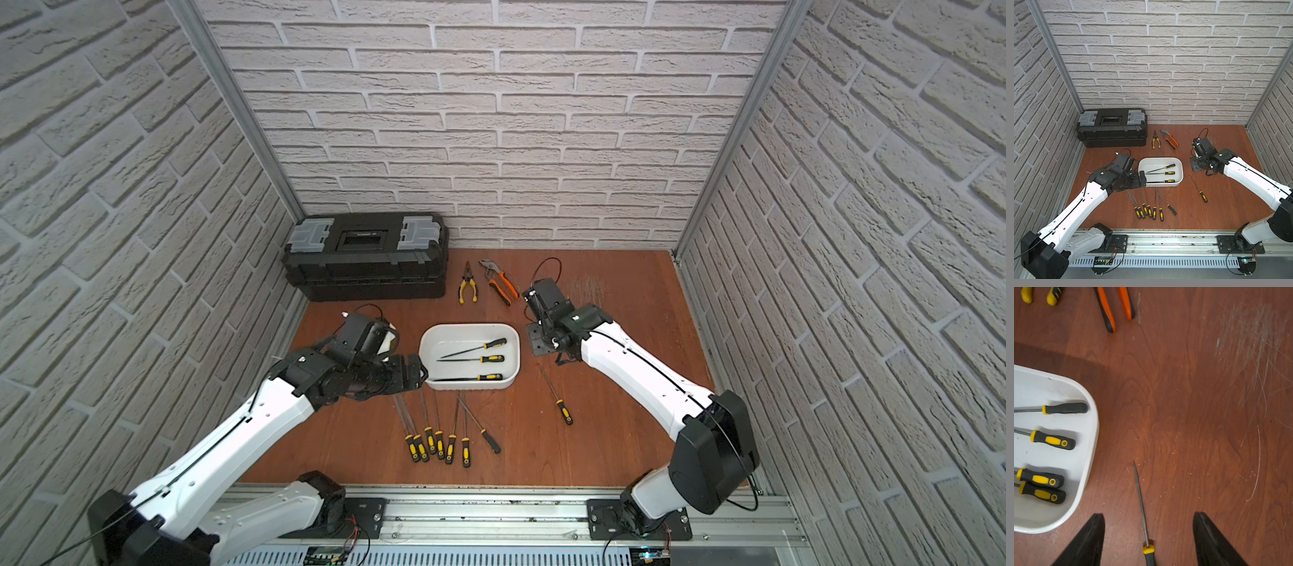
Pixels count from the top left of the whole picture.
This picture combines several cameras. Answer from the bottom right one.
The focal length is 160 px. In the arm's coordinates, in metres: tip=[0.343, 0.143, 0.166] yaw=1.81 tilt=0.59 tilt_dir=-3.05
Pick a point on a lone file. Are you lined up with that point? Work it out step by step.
Lone file: at (1142, 509)
Spot straight below the gripper: (1142, 479)
Offset right in the image ≈ 0.001 m
Offset up in the image ≈ -0.040 m
Image right, in the arm's axes = (cos(yaw), sin(yaw)) = (cos(1.81), sin(1.81)) = (-0.237, 0.972)
Image up, in the arm's axes = (-sin(yaw), cos(yaw)) = (-0.972, -0.237)
Move = offset right × image right + offset up × image up = 0.001 × (-0.237, 0.972) + (-0.040) × (-0.972, -0.237) = (0.039, 0.010) m
Goal = tip + move = (0.343, 0.143) + (0.039, 0.010) = (0.382, 0.153) m
Length of the move = √(0.039² + 0.010²) = 0.040 m
Lined up (within 0.02 m)? 0.040 ≥ 0.02, so no
